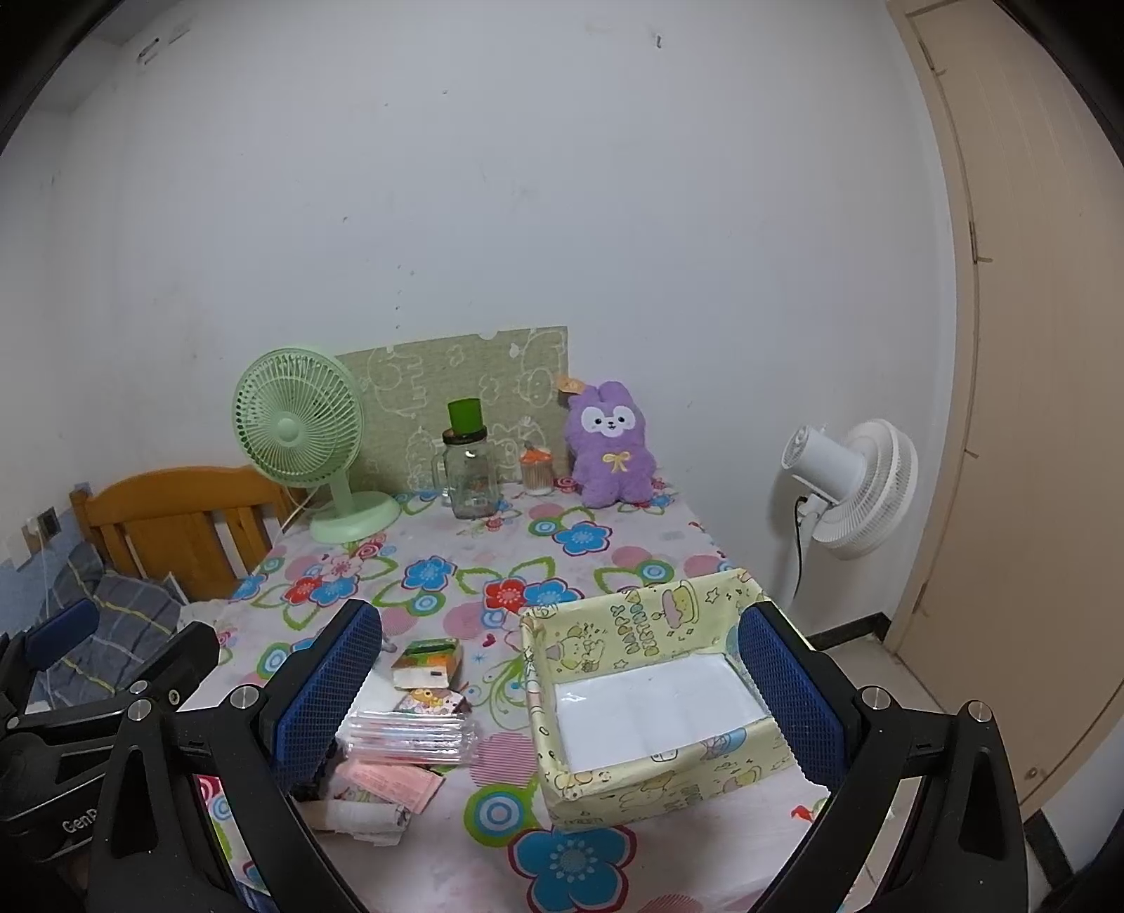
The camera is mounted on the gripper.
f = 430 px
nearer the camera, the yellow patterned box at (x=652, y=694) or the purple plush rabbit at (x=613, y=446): The yellow patterned box
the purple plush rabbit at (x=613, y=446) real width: 13 centimetres
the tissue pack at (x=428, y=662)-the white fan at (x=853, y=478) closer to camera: The tissue pack
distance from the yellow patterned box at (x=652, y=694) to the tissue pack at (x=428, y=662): 19 centimetres
